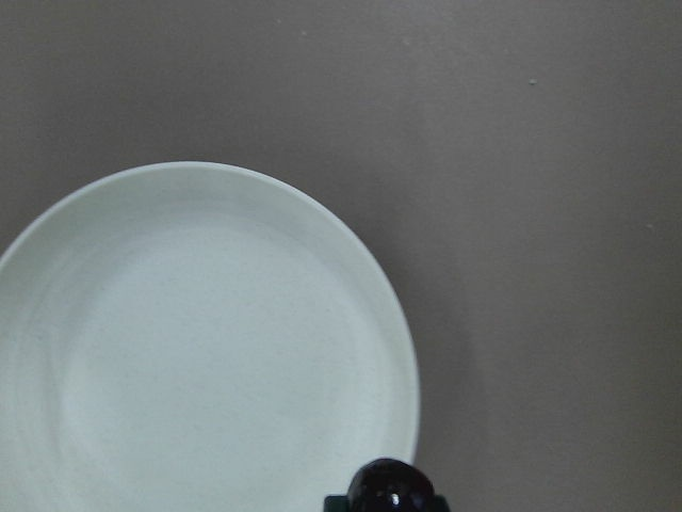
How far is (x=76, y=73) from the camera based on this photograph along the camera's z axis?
25.4cm

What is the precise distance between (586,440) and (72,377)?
0.25m

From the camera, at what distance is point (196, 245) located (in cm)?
24.0

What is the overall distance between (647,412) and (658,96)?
15.8cm

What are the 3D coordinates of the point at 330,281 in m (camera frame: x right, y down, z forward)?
(-0.005, 0.013, 0.234)

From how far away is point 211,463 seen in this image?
0.23 metres

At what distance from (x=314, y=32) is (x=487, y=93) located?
9.4cm

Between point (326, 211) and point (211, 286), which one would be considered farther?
point (211, 286)

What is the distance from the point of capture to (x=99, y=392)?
23.5 cm

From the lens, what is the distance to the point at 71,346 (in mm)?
235

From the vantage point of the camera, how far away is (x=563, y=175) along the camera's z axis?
24.7cm

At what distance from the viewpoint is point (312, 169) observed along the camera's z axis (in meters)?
0.25

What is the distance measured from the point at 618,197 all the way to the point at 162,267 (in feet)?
0.75

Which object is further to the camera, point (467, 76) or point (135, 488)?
point (467, 76)

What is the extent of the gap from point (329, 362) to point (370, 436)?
3.8cm

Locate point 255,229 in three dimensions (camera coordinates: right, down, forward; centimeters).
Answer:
(-4.2, -1.2, 23.7)

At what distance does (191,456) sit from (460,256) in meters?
0.16

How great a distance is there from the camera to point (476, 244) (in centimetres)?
24.4

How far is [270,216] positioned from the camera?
0.23 m

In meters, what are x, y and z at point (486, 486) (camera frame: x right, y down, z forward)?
(0.068, 0.110, 0.233)
